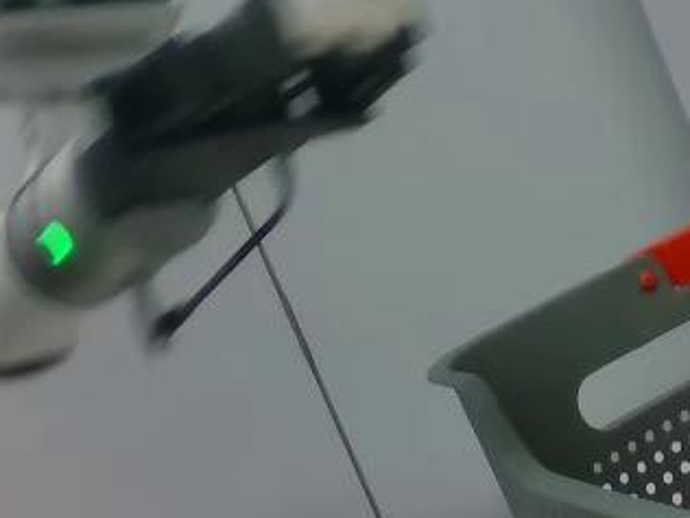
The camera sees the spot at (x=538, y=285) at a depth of 93.8 cm.
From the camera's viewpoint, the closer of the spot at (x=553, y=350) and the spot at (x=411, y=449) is the spot at (x=553, y=350).
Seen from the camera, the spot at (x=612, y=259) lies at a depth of 95.3 cm.
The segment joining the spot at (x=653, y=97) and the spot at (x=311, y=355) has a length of 31.4 cm.
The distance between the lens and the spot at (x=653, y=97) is 95.5 cm.
